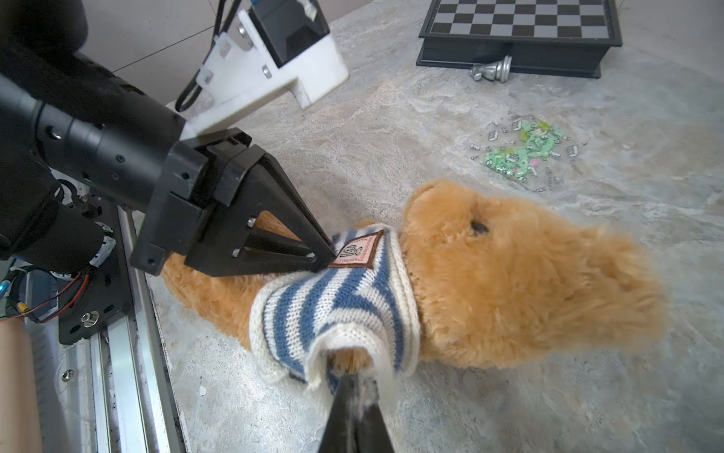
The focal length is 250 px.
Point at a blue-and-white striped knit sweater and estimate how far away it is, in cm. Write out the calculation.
Position in the image: (335, 308)
Endpoints: (251, 347), (415, 303)
Size in pixels = √((415 - 251)² + (347 - 303)²) = 170 px
Physical size ≈ 9.5 cm
Distance from the camera = focal length · physical size / size in pixels = 250 · 9.5 / 170 = 14.0 cm
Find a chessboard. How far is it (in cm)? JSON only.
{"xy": [473, 32], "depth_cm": 36.4}
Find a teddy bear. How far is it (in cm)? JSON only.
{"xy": [524, 285], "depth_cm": 13.2}
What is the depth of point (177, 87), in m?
0.499
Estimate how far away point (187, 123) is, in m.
0.126
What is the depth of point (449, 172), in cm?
30.5
